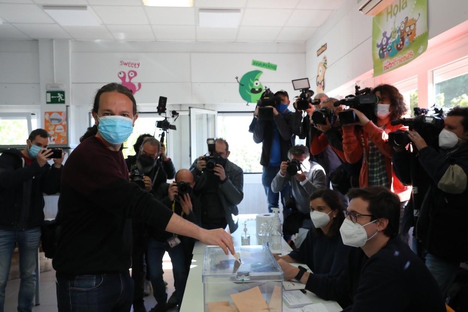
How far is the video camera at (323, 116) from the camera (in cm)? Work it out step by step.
Opposite edges: (311, 116), (334, 116)
Physical size ~ 17.5 cm
Size in pixels = 334 - 311 = 23 px
Focal length ~ 340 px
Depth = focal length * physical size / size in pixels = 340 * 17.5 / 23 = 258.7 cm
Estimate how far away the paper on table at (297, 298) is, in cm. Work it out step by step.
Opposite edges: (283, 302), (311, 300)
Physical size ~ 12.4 cm
Size in pixels = sqrt((311 - 283)**2 + (302 - 300)**2) = 28 px
Depth = focal length * physical size / size in pixels = 340 * 12.4 / 28 = 150.6 cm
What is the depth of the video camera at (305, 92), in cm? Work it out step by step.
Opposite edges: (305, 77), (305, 110)
Physical size ~ 29.7 cm
Size in pixels = 110 - 77 = 33 px
Depth = focal length * physical size / size in pixels = 340 * 29.7 / 33 = 306.0 cm
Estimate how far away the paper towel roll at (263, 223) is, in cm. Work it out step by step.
Opposite edges: (268, 213), (268, 232)
Physical size ~ 14.3 cm
Size in pixels = 232 - 213 = 19 px
Depth = focal length * physical size / size in pixels = 340 * 14.3 / 19 = 255.9 cm
